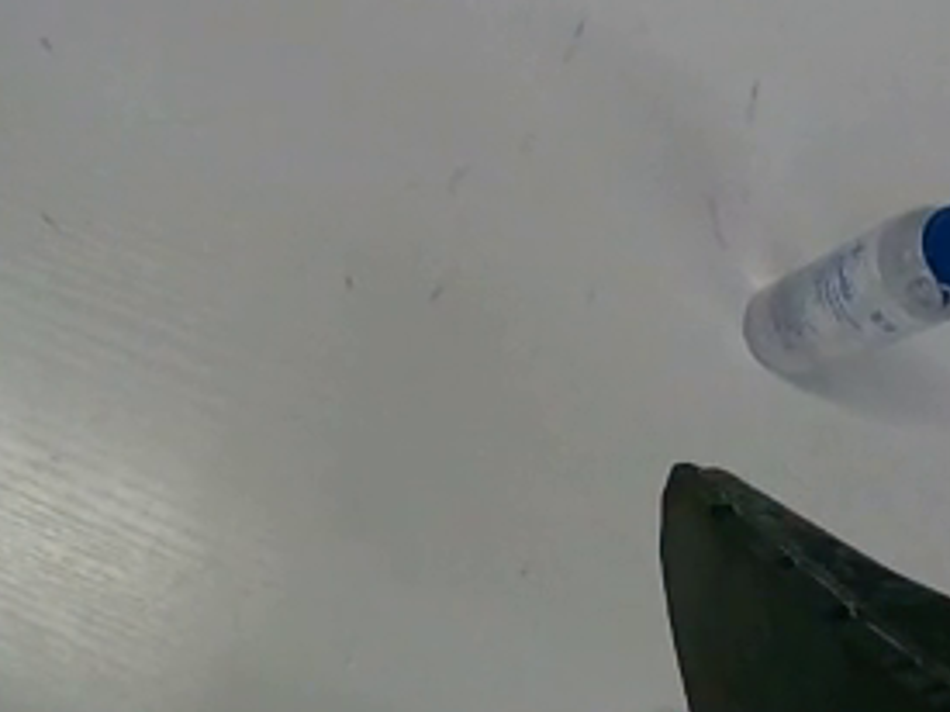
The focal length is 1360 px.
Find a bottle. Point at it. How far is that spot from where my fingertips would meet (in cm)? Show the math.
Where the fingertips would meet: pixel (287, 486), depth ≈ 14.9 cm
Bottle: pixel (931, 260), depth ≈ 34.6 cm
Forward = object depth - fingertip depth = 34.6 - 14.9 = 19.7 cm
Right of the fingertips ≈ 15.7 cm
Down from the fingertips ≈ -3.5 cm
Straight-line distance = sqrt(forward^2 + right^2 + down^2) = sqrt(19.7^2 + 15.7^2 + (-3.5)^2) = 25.4 cm
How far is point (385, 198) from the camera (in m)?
0.420
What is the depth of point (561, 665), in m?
0.395
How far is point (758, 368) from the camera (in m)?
0.431
